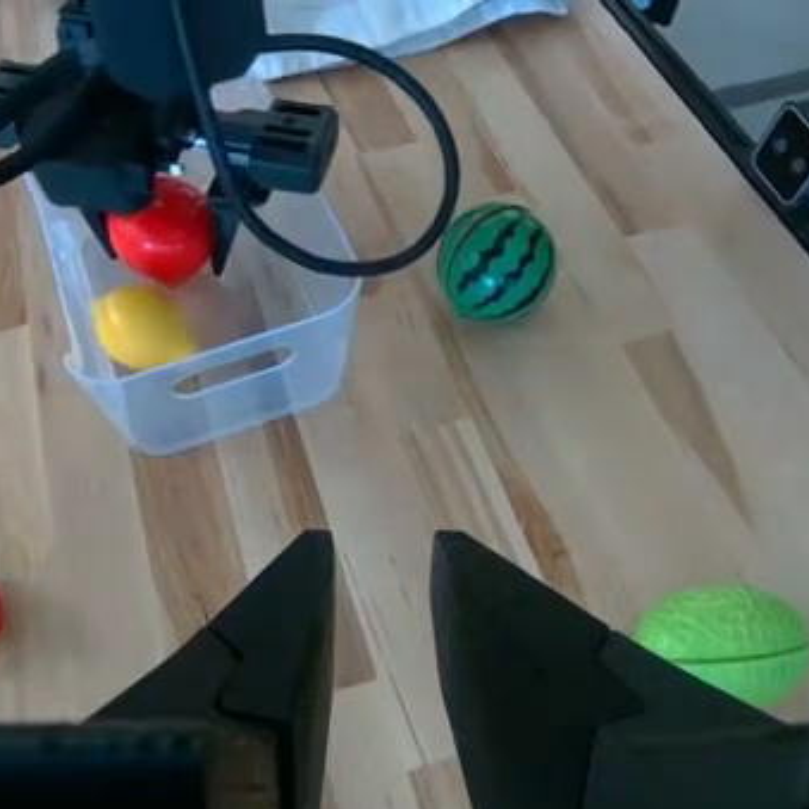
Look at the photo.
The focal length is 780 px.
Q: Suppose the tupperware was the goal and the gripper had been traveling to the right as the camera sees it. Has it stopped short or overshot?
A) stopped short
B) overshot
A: B) overshot
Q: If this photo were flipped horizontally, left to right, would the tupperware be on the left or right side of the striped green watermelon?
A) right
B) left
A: A) right
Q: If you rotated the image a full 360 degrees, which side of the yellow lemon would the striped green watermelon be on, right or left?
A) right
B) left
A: A) right
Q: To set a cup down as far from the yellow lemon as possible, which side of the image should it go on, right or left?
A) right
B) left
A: A) right
